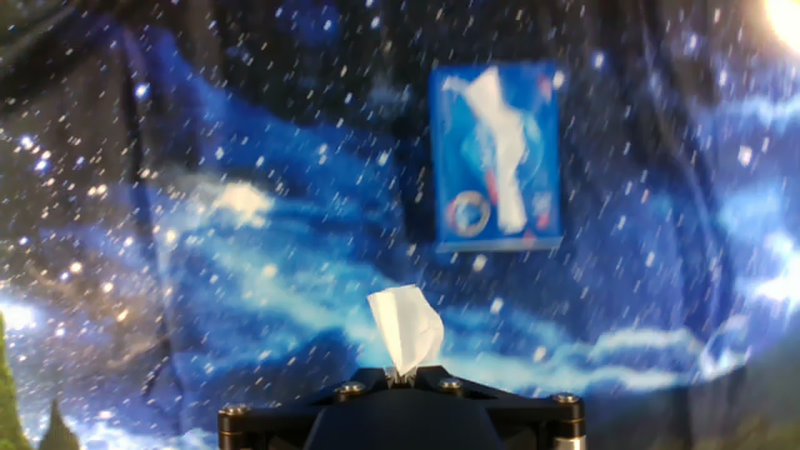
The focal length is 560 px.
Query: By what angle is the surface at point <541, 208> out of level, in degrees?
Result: about 11 deg
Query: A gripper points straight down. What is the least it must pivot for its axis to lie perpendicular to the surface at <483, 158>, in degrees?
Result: about 12 deg
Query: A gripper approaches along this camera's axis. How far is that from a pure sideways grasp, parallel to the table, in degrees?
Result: about 89 deg
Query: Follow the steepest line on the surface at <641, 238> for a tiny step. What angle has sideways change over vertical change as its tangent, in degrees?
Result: about 90 deg
